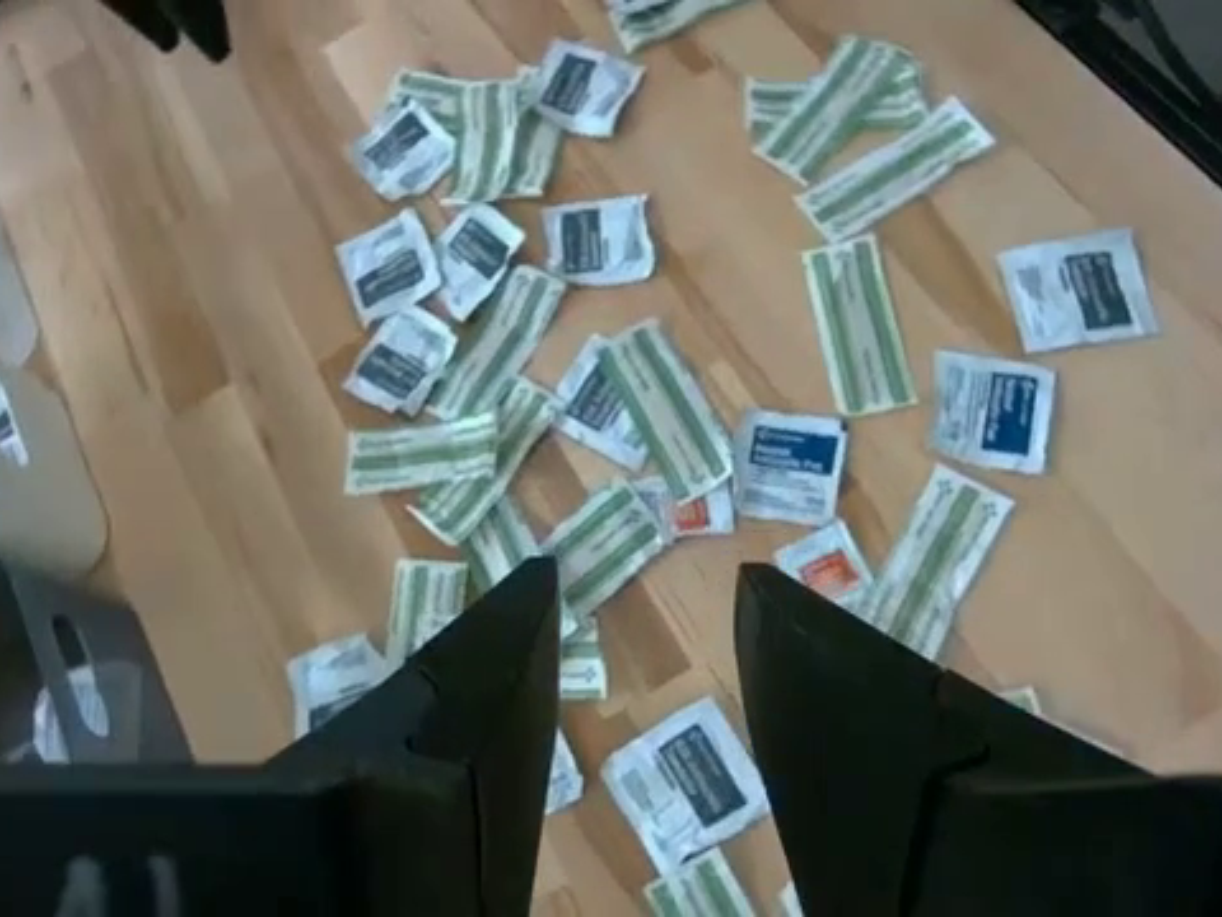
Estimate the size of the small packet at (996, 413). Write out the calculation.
True size: about 4.7 cm
Endpoints: (936, 405), (1049, 421)
Size in pixels = sqrt((1049 - 936)^2 + (421 - 405)^2) = 114 px
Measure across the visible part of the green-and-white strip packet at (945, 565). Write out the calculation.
True size: about 3.2 cm
Endpoints: (899, 542), (971, 579)
Size in pixels = sqrt((971 - 899)^2 + (579 - 542)^2) = 81 px
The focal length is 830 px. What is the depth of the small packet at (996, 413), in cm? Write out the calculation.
Distance from the camera = focal length * true size / size in pixels = 830 * 4.7 / 114 = 34.2 cm
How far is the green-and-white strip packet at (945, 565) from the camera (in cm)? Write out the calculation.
Distance from the camera = focal length * true size / size in pixels = 830 * 3.2 / 81 = 32.8 cm
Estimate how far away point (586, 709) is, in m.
0.351
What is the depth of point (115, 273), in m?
0.476
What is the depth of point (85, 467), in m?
0.436
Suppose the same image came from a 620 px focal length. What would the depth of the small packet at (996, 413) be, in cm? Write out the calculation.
Distance from the camera = focal length * true size / size in pixels = 620 * 4.7 / 114 = 25.6 cm
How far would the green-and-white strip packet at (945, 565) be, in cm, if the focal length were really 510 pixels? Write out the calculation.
Distance from the camera = focal length * true size / size in pixels = 510 * 3.2 / 81 = 20.1 cm
